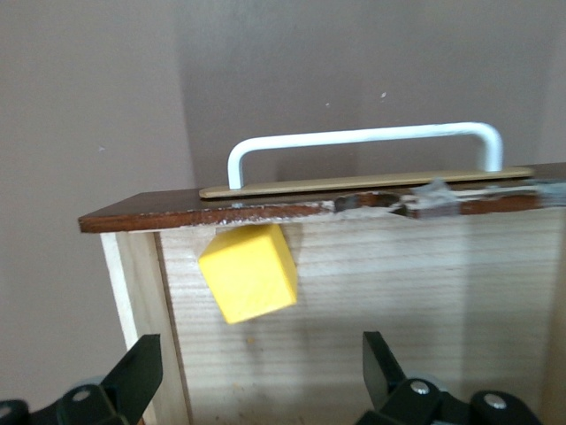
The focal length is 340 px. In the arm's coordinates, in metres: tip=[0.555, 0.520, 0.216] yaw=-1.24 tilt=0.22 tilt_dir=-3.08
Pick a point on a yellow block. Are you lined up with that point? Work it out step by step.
Yellow block: at (246, 265)
Where the gripper would land: (270, 288)
Error right in the picture ≈ -0.015 m
Error up in the picture ≈ 0.015 m
Picture right, in the arm's axes = (cos(yaw), sin(yaw)) = (cos(-1.24), sin(-1.24)) = (0.325, -0.946)
Picture up, in the arm's axes = (-sin(yaw), cos(yaw)) = (0.946, 0.325)
Move = error right * picture right + error up * picture up = -0.015 * (0.325, -0.946) + 0.015 * (0.946, 0.325) = (0.009, 0.019) m
New position = tip + move = (0.555, 0.520) + (0.009, 0.019) = (0.564, 0.539) m
Length of the move = sqrt(0.009^2 + 0.019^2) = 0.021 m
Lined up (within 0.02 m)? 0.021 >= 0.02, so no
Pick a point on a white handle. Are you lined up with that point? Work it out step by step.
White handle: at (482, 130)
Where the gripper would land: (270, 288)
Error right in the picture ≈ 0.125 m
Error up in the picture ≈ 0.089 m
Picture right, in the arm's axes = (cos(yaw), sin(yaw)) = (cos(-1.24), sin(-1.24)) = (0.325, -0.946)
Picture up, in the arm's axes = (-sin(yaw), cos(yaw)) = (0.946, 0.325)
Move = error right * picture right + error up * picture up = 0.125 * (0.325, -0.946) + 0.089 * (0.946, 0.325) = (0.125, -0.089) m
New position = tip + move = (0.555, 0.520) + (0.125, -0.089) = (0.680, 0.431) m
Length of the move = sqrt(0.125^2 + (-0.089)^2) = 0.153 m
Lined up (within 0.02 m)? 0.153 >= 0.02, so no
